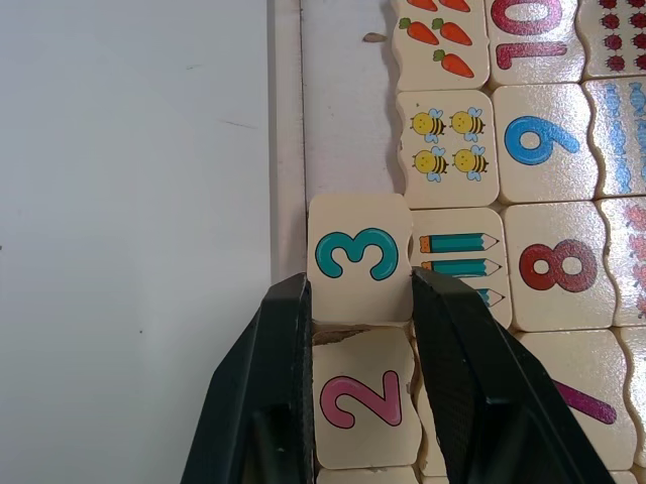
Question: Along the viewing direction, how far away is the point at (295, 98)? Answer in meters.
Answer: 0.123 meters

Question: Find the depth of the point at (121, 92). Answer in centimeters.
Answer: 12.8 centimeters

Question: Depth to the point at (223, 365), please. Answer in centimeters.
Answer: 6.8 centimeters

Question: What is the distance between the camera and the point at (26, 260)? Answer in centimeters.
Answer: 12.1 centimeters

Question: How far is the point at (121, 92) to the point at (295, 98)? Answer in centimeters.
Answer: 5.7 centimeters

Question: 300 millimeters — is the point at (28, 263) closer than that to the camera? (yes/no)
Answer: yes

